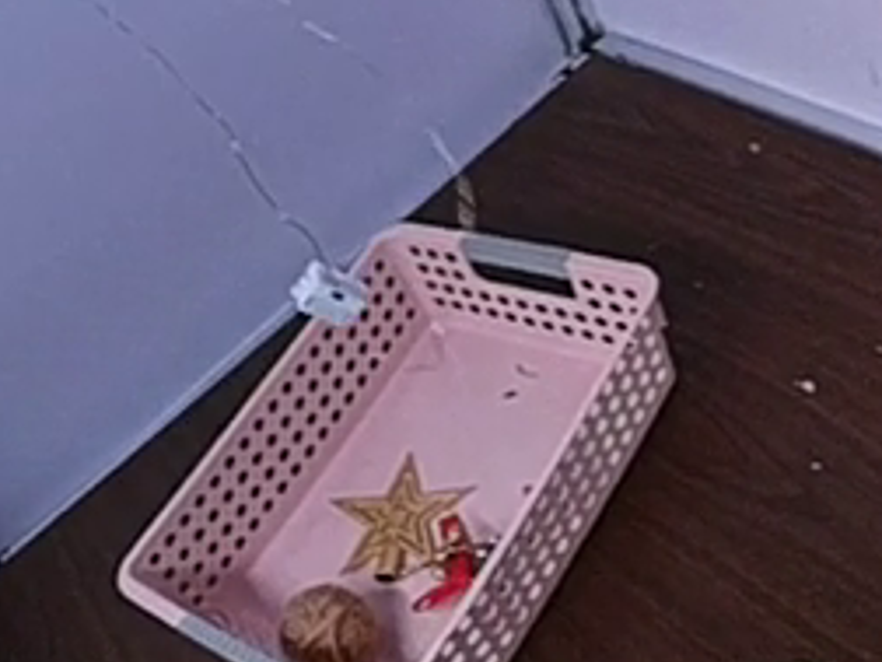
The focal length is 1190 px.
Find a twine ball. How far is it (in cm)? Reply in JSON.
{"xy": [327, 639], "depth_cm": 59.9}
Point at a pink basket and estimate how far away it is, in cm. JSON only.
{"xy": [505, 362], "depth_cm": 74.9}
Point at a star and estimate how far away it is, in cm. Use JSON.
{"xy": [397, 520], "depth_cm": 69.1}
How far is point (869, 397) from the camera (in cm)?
59.8
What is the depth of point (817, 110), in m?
0.784
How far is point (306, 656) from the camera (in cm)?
60.5
